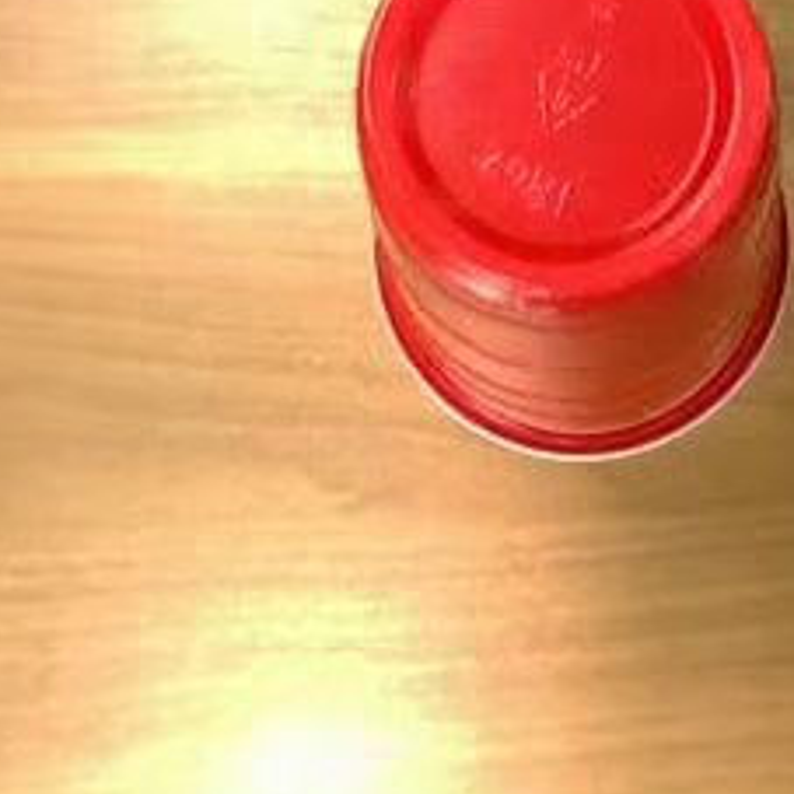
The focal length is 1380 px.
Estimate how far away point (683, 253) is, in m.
0.20
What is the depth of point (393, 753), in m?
0.32
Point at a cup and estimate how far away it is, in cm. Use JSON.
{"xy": [568, 134], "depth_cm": 20.3}
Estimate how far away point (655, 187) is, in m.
0.20
